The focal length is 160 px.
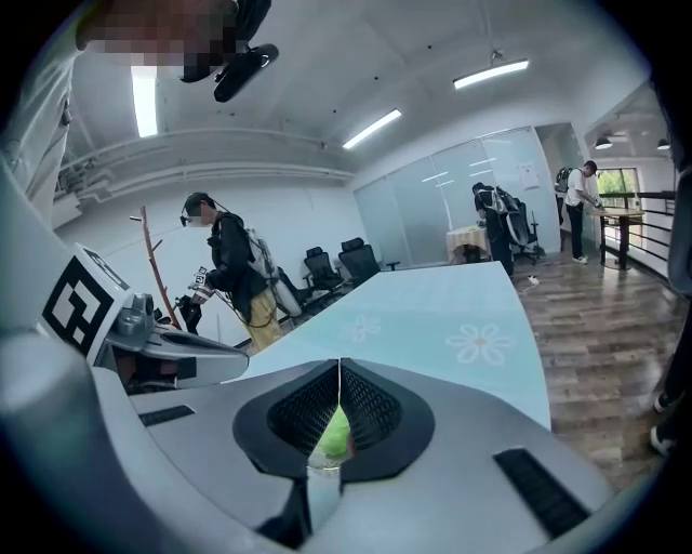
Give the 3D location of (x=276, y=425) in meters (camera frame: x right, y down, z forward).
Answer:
(-0.030, 0.060, 0.055)

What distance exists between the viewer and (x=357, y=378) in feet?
0.280

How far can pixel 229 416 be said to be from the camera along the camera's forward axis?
4.6cm

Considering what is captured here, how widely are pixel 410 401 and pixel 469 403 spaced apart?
2.6 cm

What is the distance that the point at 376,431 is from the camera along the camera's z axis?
69mm

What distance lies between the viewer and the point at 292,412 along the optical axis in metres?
0.065

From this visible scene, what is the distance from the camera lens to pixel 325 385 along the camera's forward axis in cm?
9.1

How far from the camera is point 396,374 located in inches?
3.28

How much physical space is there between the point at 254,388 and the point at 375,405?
0.061m

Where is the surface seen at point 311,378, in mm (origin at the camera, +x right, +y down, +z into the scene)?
(-19, 51, 84)

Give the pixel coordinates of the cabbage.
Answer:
(337,433)

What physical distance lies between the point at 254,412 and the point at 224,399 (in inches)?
0.73

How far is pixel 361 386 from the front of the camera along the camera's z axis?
82mm

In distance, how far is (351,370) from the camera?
9.1cm
